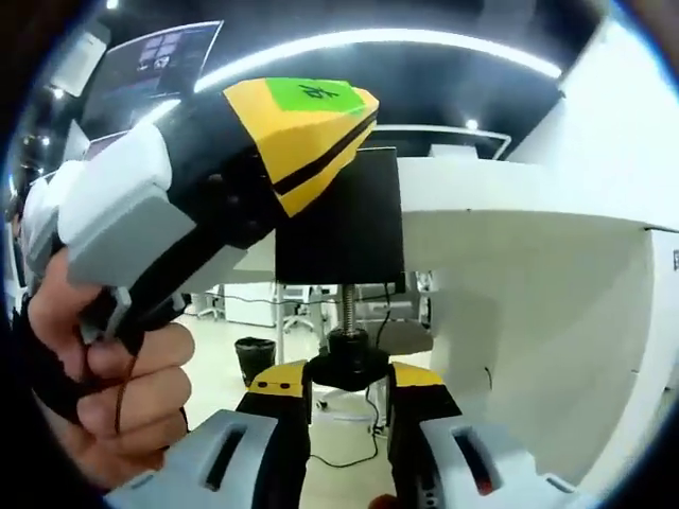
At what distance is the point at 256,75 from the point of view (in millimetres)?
1818

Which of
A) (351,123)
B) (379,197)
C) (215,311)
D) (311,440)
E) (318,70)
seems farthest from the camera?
(215,311)

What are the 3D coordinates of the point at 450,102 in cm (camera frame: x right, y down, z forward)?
(131.2, -200.9, 224.2)

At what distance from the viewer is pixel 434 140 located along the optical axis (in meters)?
3.10

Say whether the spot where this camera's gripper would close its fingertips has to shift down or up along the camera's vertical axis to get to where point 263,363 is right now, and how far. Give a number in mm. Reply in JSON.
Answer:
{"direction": "down", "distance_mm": 586}

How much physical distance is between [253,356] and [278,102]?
1366 mm

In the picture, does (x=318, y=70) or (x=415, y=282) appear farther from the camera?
(x=318, y=70)

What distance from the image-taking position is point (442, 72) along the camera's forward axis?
5.801ft

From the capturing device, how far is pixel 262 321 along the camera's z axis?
2.70 m

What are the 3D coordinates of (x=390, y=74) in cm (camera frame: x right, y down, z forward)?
(46.2, -206.4, 193.2)

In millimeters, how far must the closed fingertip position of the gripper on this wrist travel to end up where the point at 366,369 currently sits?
37

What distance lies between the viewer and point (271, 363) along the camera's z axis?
118.2cm

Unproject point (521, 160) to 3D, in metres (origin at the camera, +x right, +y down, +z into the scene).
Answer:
(2.695, -1.489, 2.554)

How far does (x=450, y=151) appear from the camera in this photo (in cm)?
294.0

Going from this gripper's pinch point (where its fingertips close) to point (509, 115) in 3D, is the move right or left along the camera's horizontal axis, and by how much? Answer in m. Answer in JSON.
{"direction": "right", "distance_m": 2.259}

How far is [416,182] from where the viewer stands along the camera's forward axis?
0.08 metres

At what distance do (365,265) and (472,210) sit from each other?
0.05 meters

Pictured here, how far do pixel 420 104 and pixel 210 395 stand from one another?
11.881ft

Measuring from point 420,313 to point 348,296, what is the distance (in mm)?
1269

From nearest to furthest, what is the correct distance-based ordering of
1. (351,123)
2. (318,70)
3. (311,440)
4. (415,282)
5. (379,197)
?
(351,123), (379,197), (311,440), (415,282), (318,70)

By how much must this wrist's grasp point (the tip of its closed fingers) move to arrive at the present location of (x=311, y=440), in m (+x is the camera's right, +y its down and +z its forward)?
(-0.173, 0.710, 0.553)

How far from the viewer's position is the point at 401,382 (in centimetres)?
8.0

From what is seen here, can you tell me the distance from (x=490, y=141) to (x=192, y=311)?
18.750ft

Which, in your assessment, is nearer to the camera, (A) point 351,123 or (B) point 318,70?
(A) point 351,123

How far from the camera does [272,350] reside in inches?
47.04

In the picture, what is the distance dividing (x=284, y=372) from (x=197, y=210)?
76 millimetres

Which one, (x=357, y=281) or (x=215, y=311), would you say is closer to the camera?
(x=357, y=281)
